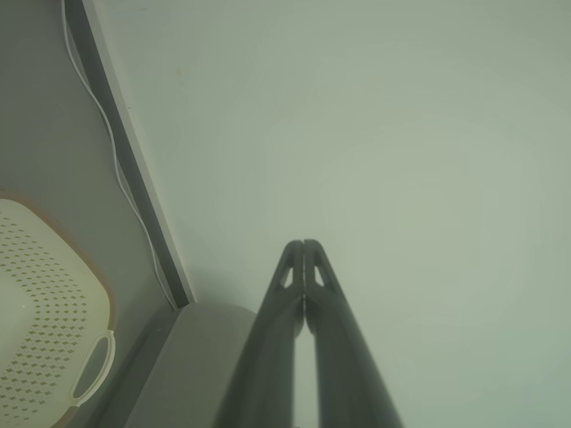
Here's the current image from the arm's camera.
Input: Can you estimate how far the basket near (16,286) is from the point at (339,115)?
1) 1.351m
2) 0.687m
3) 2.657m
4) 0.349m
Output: 2
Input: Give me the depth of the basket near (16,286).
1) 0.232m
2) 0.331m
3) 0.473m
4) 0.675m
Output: 3
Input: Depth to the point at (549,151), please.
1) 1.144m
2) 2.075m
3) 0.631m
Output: 3
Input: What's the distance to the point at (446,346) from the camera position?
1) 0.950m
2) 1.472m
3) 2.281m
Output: 1
